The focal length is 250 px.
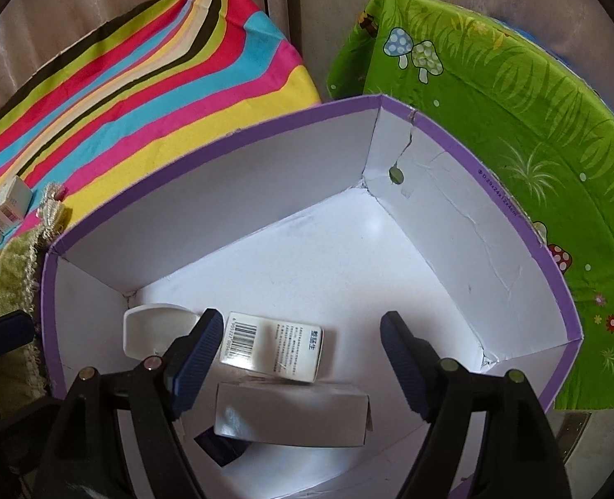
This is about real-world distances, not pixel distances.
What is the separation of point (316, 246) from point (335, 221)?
0.110ft

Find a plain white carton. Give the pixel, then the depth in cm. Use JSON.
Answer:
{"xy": [290, 417], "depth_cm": 11.8}

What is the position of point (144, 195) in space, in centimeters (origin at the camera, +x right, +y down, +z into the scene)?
(-11.0, -3.6, 14.4)

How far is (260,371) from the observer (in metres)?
0.15

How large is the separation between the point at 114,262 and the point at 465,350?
318 millimetres

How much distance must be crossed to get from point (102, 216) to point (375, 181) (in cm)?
24.5

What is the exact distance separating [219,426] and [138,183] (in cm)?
15.9

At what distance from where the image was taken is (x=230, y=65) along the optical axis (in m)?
0.23

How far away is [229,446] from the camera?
0.12 m

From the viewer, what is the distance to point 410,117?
0.17m

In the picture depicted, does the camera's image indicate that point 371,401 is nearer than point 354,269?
Yes

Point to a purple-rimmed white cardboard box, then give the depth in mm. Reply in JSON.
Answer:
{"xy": [423, 119], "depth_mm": 159}

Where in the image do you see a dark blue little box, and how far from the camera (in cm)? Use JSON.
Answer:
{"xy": [220, 448], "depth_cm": 12.0}

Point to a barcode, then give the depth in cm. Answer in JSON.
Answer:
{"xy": [244, 340], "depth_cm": 16.1}

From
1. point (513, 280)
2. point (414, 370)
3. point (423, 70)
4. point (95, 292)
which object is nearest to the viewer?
point (414, 370)

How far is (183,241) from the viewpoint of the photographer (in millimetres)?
201

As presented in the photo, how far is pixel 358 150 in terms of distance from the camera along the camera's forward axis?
0.709 feet

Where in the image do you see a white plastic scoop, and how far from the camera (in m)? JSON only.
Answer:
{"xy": [154, 328], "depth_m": 0.166}

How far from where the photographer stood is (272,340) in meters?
0.16

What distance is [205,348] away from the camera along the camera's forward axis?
8.9 centimetres

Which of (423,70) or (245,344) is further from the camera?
(423,70)

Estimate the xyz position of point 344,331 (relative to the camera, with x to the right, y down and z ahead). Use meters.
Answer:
(0.031, 0.068, 0.202)
